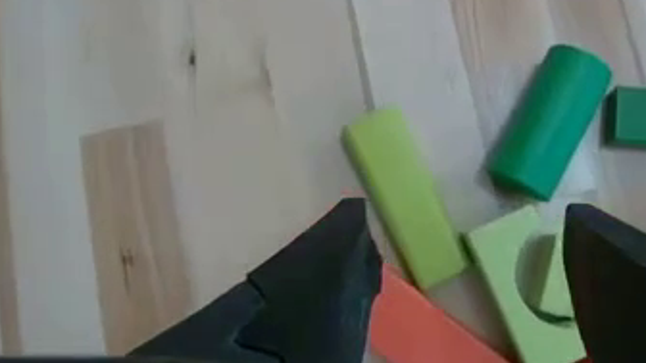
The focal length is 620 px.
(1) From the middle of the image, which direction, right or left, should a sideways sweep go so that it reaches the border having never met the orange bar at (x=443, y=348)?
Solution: left
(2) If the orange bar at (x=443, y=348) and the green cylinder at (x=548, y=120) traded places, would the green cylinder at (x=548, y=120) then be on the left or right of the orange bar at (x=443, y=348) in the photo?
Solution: left
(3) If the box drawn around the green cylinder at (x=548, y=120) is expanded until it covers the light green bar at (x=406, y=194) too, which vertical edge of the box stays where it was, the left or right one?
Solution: right
